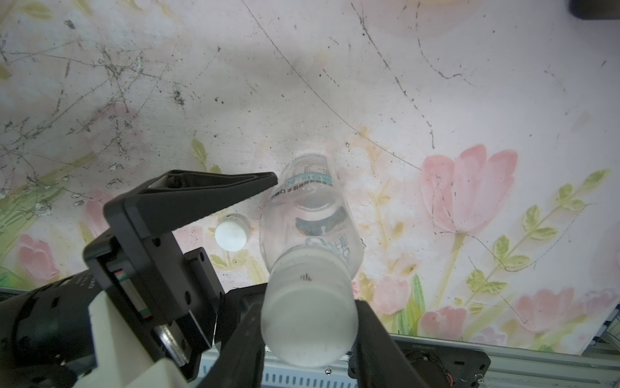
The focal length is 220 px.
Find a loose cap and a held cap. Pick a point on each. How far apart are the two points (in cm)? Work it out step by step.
Loose cap: pixel (231, 231), depth ≈ 25.9 cm
Held cap: pixel (309, 312), depth ≈ 8.2 cm
Offset across the image ≈ 9.1 cm
Depth offset = 25.9 - 8.2 = 17.7 cm
Total distance = √(offset across the image² + depth offset²) = √(9.1² + 17.7²) = 19.9 cm
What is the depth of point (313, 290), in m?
0.08
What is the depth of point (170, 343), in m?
0.13
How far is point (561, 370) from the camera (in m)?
0.33
